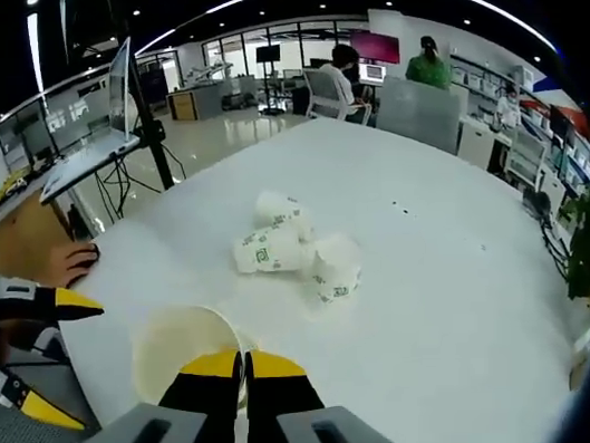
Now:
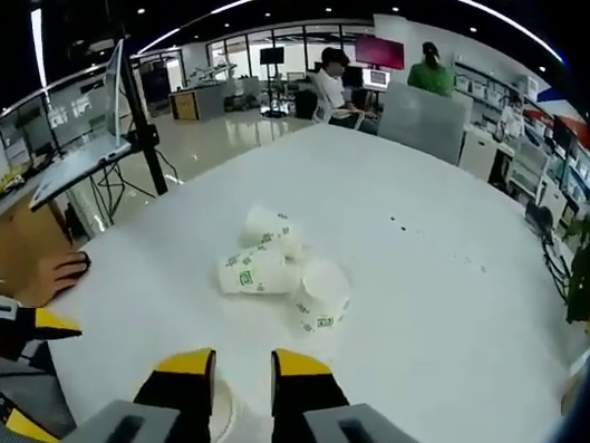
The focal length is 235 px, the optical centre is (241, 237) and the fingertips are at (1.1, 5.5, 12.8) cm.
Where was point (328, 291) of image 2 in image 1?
[344, 261]
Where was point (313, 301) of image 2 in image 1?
[330, 271]
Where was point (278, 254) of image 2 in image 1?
[292, 233]
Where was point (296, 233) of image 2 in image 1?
[305, 215]
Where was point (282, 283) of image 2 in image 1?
[297, 260]
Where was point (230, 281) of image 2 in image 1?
[246, 259]
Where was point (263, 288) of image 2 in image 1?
[279, 264]
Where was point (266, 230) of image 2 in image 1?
[277, 213]
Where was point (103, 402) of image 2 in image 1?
[124, 396]
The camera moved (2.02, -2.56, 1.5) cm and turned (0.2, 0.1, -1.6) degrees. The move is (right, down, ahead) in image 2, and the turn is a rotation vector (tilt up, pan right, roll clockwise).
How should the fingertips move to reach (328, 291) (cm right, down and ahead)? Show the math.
Match in image 1: (344, 261)
Lens distortion: too large to triangulate
Depth by eye ≈ 21.2 cm
Right of the camera ≈ 8.5 cm
Down from the camera ≈ 5.3 cm
Offset = (right, down, depth) - fingertips = (8.5, 5.3, 21.2) - (1.1, 5.5, 12.8) = (7.4, -0.2, 8.4) cm
Would the fingertips close on that exact spot? no
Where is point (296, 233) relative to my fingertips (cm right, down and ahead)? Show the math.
Match in image 1: (305, 215)
Lens distortion: too large to triangulate
Depth by eye ≈ 32.7 cm
Right of the camera ≈ 7.8 cm
Down from the camera ≈ -0.5 cm
Offset = (right, down, depth) - fingertips = (7.8, -0.5, 32.7) - (1.1, 5.5, 12.8) = (6.7, -6.0, 19.9) cm
Would the fingertips close on that exact spot? no
